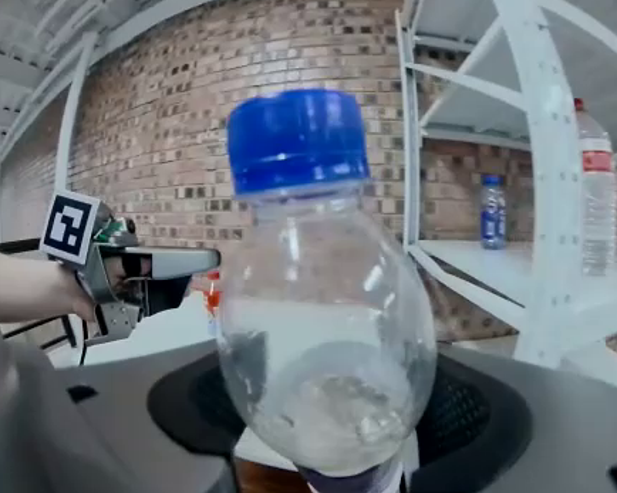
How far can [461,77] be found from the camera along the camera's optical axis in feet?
0.825

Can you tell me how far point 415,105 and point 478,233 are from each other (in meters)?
0.549

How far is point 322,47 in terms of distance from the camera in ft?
2.295

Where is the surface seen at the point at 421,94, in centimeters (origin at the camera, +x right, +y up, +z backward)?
(43.3, 59.6, -65.1)

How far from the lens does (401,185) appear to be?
28.60 inches

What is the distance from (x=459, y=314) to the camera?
74.1 cm

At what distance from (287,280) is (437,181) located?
2.731ft

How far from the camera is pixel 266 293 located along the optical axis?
0.233 feet

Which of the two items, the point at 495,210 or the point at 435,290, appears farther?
the point at 435,290

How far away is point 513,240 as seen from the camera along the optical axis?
0.659m

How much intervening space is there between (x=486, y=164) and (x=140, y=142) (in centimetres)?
169.0

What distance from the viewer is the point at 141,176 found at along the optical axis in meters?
0.984

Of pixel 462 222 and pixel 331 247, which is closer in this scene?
pixel 331 247

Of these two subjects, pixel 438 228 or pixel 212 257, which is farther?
pixel 438 228

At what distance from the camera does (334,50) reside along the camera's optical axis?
2.268ft

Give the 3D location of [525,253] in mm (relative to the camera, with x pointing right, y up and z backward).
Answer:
(555, -30, -396)

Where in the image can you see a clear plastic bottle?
(320, 297)
